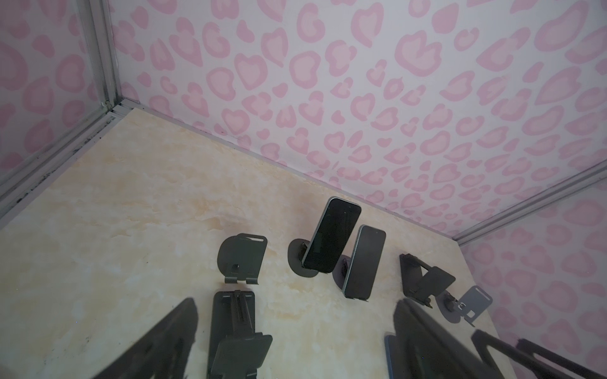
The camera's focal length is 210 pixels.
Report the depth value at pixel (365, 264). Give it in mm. About 455 mm from the camera.
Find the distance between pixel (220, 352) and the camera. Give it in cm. That's 26.3 cm.
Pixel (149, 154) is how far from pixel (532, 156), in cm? It comes to 95.6 cm.
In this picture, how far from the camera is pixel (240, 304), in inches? I'd estimate 13.4 in.
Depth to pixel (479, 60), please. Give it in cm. Close to 42.9 cm.
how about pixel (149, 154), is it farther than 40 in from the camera no
